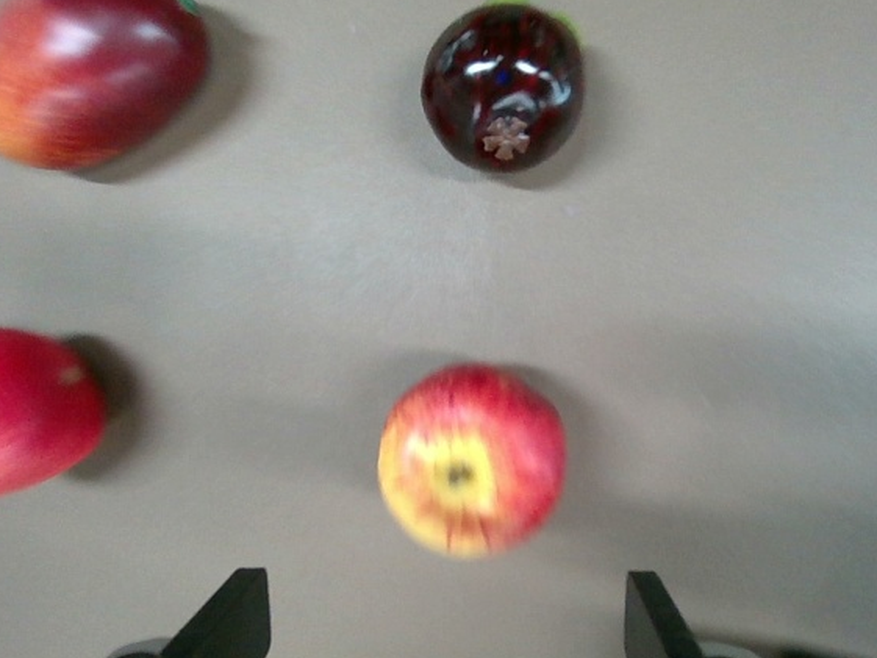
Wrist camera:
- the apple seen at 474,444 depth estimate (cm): 21
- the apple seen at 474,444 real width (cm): 7
